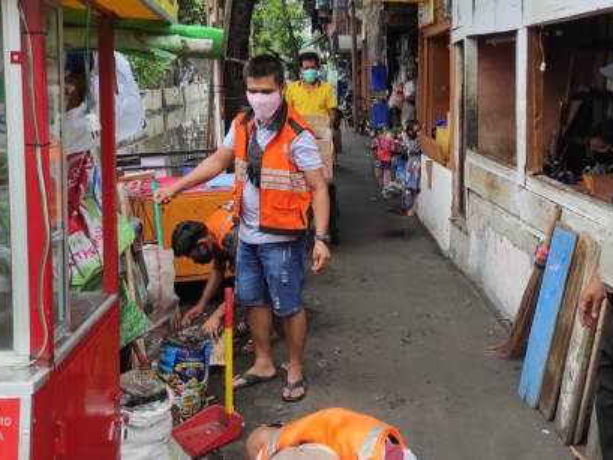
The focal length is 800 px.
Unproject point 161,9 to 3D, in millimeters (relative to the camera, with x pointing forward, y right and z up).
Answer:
(2572, -455, 693)

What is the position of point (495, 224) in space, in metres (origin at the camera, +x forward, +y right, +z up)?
(6.20, 1.48, 0.05)

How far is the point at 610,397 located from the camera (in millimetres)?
2715

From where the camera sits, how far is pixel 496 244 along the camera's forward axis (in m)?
6.15

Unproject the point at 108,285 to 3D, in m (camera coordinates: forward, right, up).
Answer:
(3.02, -0.72, -0.20)

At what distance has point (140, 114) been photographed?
4281 mm

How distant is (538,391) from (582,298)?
1.50 meters

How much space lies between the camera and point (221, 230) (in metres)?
5.06

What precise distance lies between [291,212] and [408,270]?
3.55 metres

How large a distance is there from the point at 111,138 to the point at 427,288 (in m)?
4.38

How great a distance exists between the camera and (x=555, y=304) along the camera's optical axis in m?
4.28

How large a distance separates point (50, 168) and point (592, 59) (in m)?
5.57

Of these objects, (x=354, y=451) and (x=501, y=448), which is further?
(x=501, y=448)

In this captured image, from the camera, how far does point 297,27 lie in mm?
43027

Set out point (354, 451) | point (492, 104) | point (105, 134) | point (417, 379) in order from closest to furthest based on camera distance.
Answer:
1. point (354, 451)
2. point (105, 134)
3. point (417, 379)
4. point (492, 104)

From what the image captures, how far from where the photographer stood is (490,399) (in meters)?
4.48

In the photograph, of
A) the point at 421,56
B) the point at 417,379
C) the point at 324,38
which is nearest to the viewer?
the point at 417,379

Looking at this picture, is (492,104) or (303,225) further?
(492,104)

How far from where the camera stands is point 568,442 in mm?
3879

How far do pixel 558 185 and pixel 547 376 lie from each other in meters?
1.26

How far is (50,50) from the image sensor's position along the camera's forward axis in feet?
7.17

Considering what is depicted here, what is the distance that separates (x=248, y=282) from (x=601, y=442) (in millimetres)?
2243

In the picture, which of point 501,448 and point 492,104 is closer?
point 501,448
